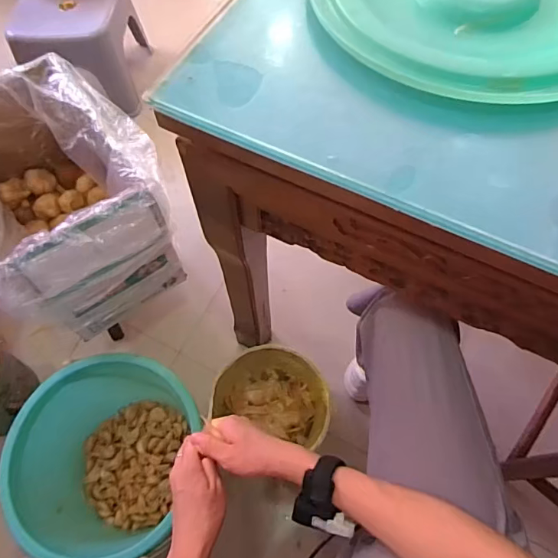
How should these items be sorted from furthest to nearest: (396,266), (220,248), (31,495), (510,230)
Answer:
(31,495) → (220,248) → (396,266) → (510,230)

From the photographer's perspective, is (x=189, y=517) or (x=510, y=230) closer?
(x=510, y=230)

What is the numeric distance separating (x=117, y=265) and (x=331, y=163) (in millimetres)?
476

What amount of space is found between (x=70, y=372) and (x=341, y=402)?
589 mm

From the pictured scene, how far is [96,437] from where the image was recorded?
96.9cm

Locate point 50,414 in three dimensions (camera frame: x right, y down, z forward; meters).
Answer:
(-0.405, 0.238, 0.823)

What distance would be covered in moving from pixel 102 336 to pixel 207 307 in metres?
0.261

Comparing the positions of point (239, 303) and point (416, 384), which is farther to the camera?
point (239, 303)

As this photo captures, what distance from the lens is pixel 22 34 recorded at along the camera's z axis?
122.1cm

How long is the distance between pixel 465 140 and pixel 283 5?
25.5 centimetres

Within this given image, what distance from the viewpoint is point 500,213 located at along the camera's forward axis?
0.379 m

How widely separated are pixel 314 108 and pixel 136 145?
0.414 m

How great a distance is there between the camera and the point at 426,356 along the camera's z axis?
540 mm

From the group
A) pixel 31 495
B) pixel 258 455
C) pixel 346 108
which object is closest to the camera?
pixel 346 108

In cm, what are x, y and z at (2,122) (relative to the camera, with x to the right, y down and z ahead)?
(-50.4, -28.7, 82.2)

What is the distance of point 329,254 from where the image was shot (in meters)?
0.547

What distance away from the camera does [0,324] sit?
1.144 metres

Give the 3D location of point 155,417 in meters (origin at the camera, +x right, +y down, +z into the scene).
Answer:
(-0.259, 0.290, 0.981)

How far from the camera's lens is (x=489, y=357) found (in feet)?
3.630

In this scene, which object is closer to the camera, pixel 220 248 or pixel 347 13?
pixel 347 13

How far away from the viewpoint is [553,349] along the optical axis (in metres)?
0.481

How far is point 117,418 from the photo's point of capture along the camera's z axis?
0.987 metres

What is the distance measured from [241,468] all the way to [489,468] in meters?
0.270
